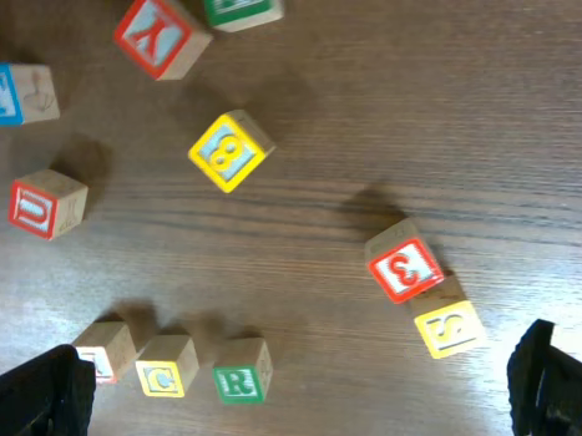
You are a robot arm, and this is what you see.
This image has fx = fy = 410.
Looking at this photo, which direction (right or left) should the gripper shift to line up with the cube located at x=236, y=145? Left
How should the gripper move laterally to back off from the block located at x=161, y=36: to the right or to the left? Right
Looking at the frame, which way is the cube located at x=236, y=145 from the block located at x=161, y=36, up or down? Down
